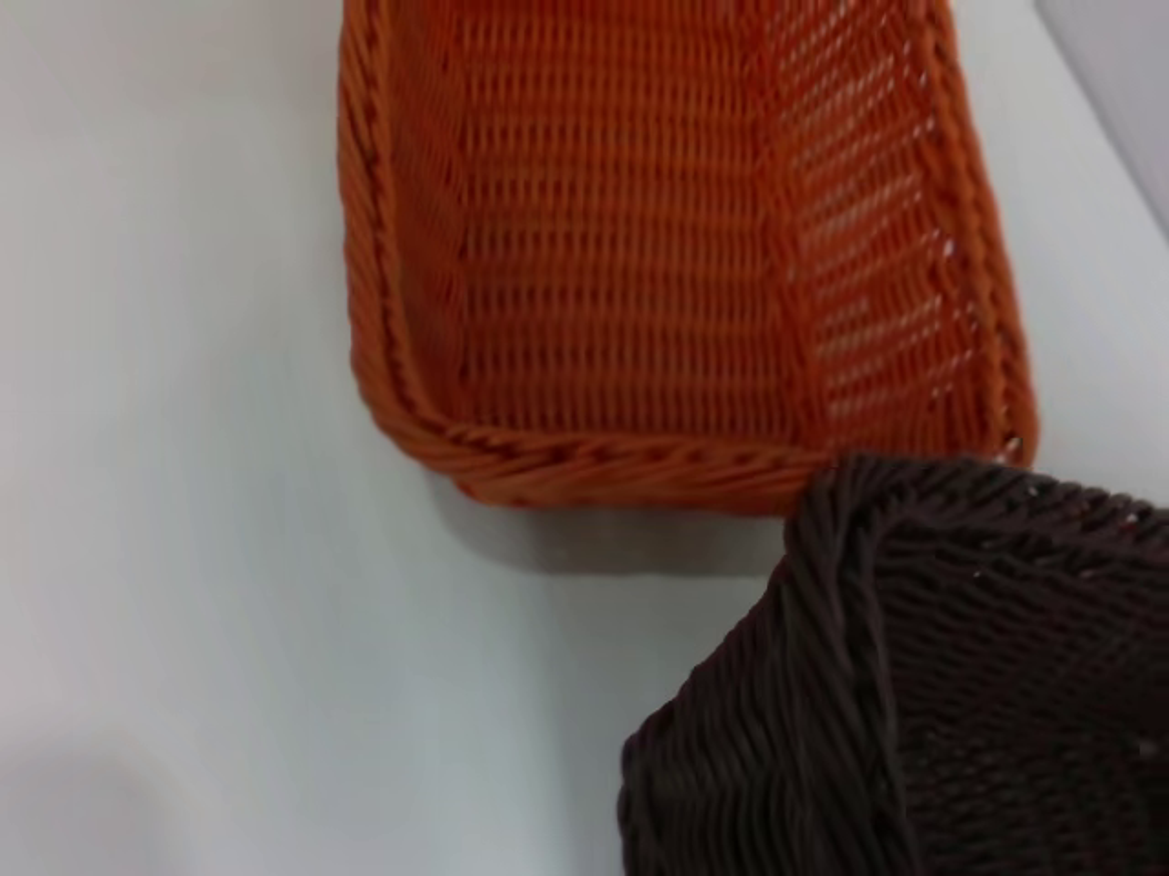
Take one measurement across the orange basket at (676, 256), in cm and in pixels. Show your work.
True size ≈ 20.6 cm
Edges: (347, 256), (1005, 256)
Size in pixels = 1005 - 347 = 658 px
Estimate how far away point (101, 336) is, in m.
0.35
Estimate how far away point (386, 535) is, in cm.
35.5
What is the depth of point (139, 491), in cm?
33.9
